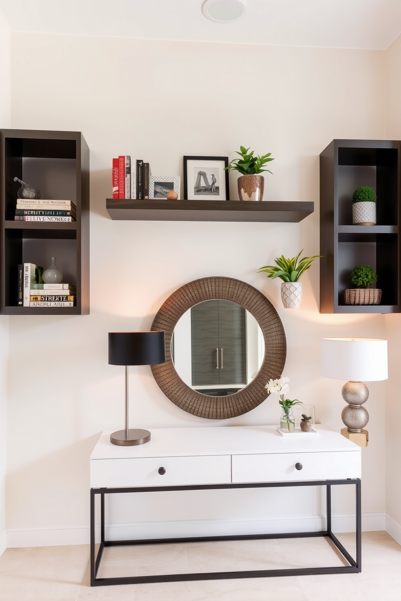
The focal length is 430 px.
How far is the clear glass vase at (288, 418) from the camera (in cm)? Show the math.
Endpoints: (287, 408), (287, 432)
Actual span ≈ 13.4 cm
Apparent span = 432 - 408 = 24 px
Distance = focal length · actual span / apparent span = 430 · 13.4 / 24 = 240.1 cm
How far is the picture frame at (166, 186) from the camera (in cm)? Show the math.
Endpoints: (149, 188), (180, 188)
Actual span ≈ 17.0 cm
Apparent span = 180 - 149 = 31 px
Distance = focal length · actual span / apparent span = 430 · 17.0 / 31 = 235.8 cm
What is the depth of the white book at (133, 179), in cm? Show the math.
Endpoints: (133, 158), (133, 199)
Actual span ≈ 21.7 cm
Apparent span = 199 - 158 = 41 px
Distance = focal length · actual span / apparent span = 430 · 21.7 / 41 = 227.6 cm
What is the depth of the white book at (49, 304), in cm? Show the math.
Endpoints: (30, 303), (73, 303)
Actual span ≈ 22.9 cm
Apparent span = 73 - 30 = 43 px
Distance = focal length · actual span / apparent span = 430 · 22.9 / 43 = 229.0 cm
